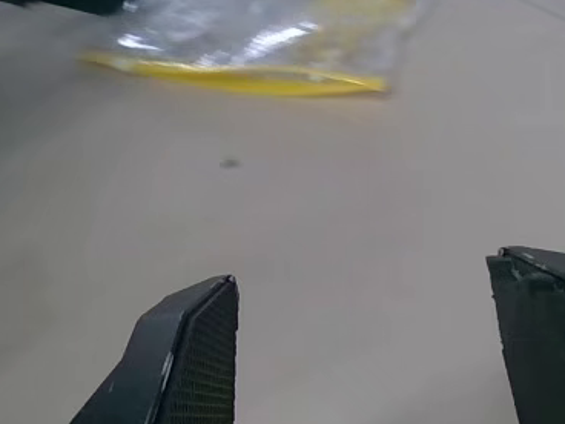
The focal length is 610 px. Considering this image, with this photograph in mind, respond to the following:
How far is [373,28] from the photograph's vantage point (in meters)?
0.393

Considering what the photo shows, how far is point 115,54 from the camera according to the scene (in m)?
0.437

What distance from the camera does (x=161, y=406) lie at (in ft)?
0.214

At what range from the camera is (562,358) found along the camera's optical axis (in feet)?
0.226

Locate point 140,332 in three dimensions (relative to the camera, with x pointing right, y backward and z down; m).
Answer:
(-0.018, -0.077, 0.015)

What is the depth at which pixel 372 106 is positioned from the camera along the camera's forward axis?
341 millimetres

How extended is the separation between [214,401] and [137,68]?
1.210ft

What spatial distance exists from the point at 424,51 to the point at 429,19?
3.4 cm

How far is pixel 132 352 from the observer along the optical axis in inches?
2.88

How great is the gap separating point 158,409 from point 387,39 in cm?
35.2

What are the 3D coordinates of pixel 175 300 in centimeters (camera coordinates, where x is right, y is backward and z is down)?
(-1.5, -8.7, 1.3)

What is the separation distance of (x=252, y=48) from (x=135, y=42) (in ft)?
0.302

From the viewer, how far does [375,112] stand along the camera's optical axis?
0.338 meters

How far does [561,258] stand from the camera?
8.7 centimetres

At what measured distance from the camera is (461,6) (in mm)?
387

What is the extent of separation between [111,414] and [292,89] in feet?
1.048

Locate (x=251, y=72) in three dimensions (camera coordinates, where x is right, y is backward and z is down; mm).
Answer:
(-20, -389, -88)
